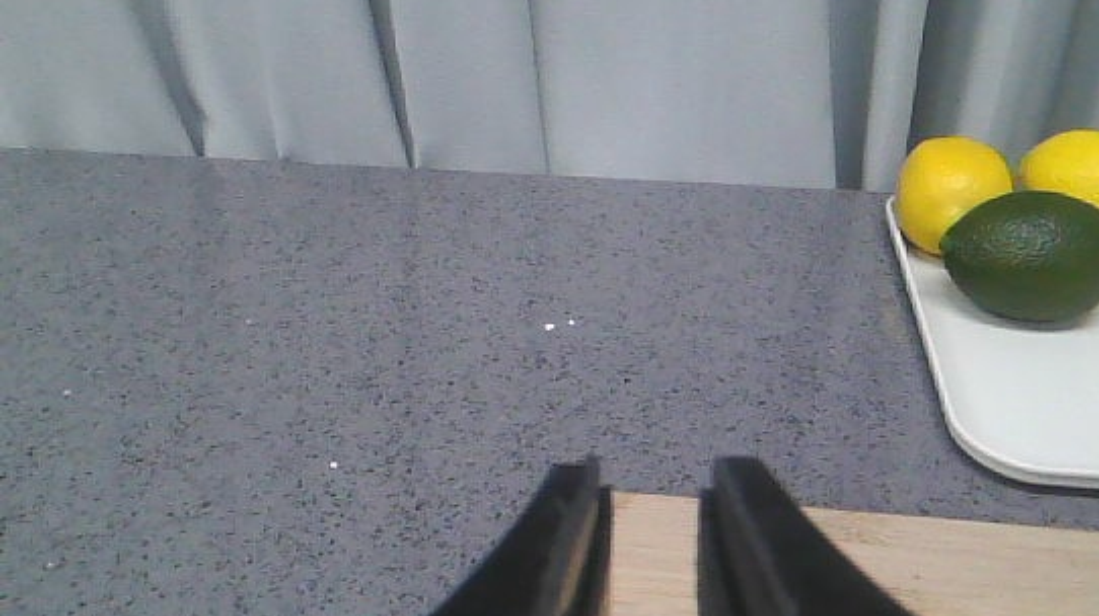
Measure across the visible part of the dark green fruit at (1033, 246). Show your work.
Actual size ~ 6.4 cm
Opposite edges: (1033, 191), (1033, 321)
Size in the image = 321 - 191 = 130 px
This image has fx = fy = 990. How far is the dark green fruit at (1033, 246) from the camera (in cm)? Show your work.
Distance from the camera = focal length * actual size / size in the image = 990 * 6.4 / 130 = 48.7 cm
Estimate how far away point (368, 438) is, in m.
0.43
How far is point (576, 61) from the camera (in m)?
0.62
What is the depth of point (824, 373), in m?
0.47
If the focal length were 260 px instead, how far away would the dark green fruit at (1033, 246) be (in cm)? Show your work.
Distance from the camera = focal length * actual size / size in the image = 260 * 6.4 / 130 = 12.8 cm
